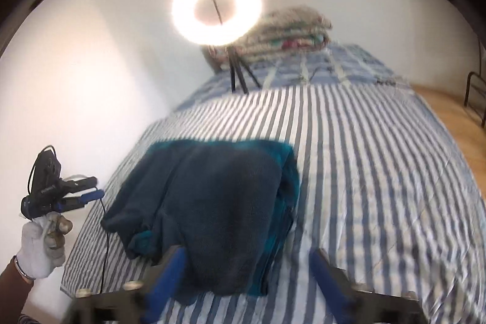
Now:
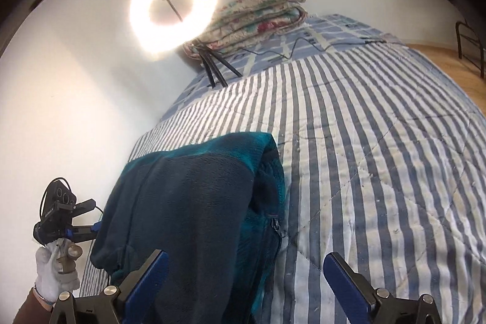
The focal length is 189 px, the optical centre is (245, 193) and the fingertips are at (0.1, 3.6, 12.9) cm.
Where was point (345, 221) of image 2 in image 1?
[339, 216]
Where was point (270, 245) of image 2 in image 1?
[285, 225]
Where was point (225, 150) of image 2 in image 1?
[264, 150]
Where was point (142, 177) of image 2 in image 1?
[178, 155]
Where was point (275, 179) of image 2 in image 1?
[293, 179]
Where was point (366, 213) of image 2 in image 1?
[354, 213]
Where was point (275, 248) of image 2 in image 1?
[287, 228]
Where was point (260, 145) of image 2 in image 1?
[286, 152]
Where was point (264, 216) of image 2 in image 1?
[284, 203]
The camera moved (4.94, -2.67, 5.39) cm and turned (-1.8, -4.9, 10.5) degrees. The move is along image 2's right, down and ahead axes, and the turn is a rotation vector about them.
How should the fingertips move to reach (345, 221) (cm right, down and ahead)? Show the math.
Match in image 1: (339, 216)
Lens distortion: too large to triangulate
Estimated depth ≈ 15.2 cm
Right of the camera ≈ 9.1 cm
Down from the camera ≈ 2.5 cm
From the fingertips = (right, down, depth) - fingertips = (9.1, 2.5, 15.2) - (0.1, 3.6, 12.9) = (9.0, -1.1, 2.3) cm
Between the fingers? no
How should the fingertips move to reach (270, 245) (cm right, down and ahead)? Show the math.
Match in image 1: (285, 225)
Lens distortion: small
Corrected for the turn = (285, 225) rotated by (1.8, 4.9, -10.5) degrees = (307, 210)
Parallax in x = 307 - 270 = 37 px
Pixels from centre = 307 - 245 = 62 px
Depth = (focal length * move right - pixels from centre * move ahead) / parallax = (189 * 4.94 - 62 * 5.39) / 37 = (933.66 - 334.18) / 37 = 599.48 / 37 = 16.2 cm
Right of the camera ≈ 2.2 cm
Down from the camera ≈ 4.6 cm
From the fingertips = (right, down, depth) - fingertips = (2.2, 4.6, 16.2) - (0.1, 3.6, 12.9) = (2.1, 1.0, 3.3) cm
Between the fingers? no
